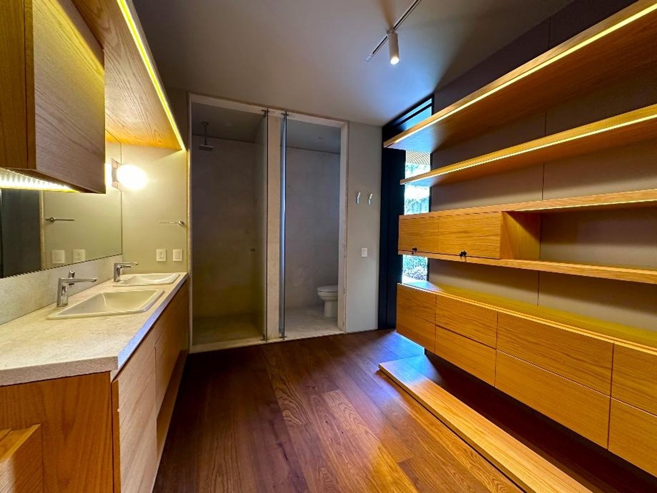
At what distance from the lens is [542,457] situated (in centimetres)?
143

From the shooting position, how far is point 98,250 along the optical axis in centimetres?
191

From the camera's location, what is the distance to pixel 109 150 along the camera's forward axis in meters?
2.07

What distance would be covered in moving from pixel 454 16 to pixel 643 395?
7.12 feet

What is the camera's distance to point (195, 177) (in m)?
3.63

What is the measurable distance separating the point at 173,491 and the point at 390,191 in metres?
3.25

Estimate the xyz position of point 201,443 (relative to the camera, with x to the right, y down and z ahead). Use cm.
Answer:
(-77, 120, 156)

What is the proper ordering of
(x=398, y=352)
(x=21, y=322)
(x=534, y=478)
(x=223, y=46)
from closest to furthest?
(x=21, y=322)
(x=534, y=478)
(x=223, y=46)
(x=398, y=352)

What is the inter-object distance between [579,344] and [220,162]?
13.5 feet

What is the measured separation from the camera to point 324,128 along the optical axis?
340cm

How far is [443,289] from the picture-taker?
2.19 metres

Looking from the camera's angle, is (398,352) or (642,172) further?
(398,352)

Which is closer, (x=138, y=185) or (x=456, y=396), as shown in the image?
(x=456, y=396)

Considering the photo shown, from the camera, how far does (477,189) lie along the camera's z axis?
2119 mm

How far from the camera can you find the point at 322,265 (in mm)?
4473

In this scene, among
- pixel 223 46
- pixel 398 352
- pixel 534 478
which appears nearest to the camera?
pixel 534 478

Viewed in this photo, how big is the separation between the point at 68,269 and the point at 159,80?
1.23m

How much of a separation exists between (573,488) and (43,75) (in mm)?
2726

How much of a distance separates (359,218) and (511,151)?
6.28 ft

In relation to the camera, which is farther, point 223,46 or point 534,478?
point 223,46

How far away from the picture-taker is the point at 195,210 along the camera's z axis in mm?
3666

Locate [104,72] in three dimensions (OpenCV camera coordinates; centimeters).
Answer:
(-107, -83, 123)

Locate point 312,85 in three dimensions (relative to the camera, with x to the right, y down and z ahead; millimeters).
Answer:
(-152, -1512, 2416)
